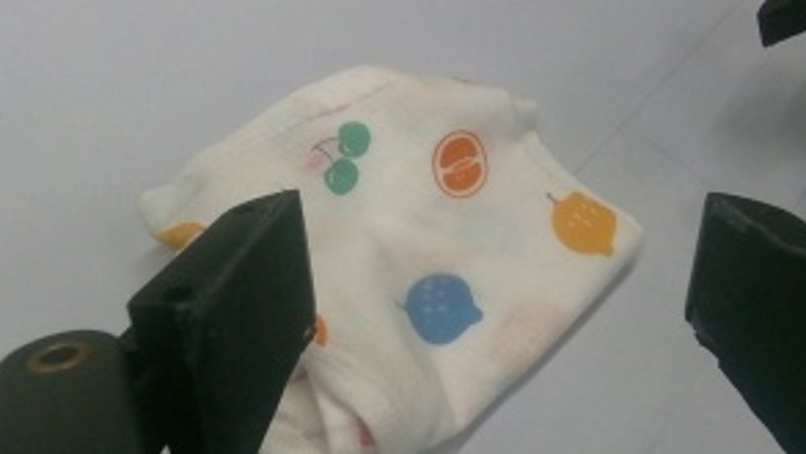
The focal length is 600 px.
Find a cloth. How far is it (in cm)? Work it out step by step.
Position in the image: (469, 249)
Edges: (292, 94), (492, 404)
Apparent size = √((492 - 292)² + (404 - 94)²) = 369 px
Real size ≈ 13.7 cm
Depth = focal length × real size / apparent size = 600 × 13.7 / 369 = 22.3 cm
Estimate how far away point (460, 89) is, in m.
0.25
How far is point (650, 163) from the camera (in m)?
0.29
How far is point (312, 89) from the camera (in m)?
0.23
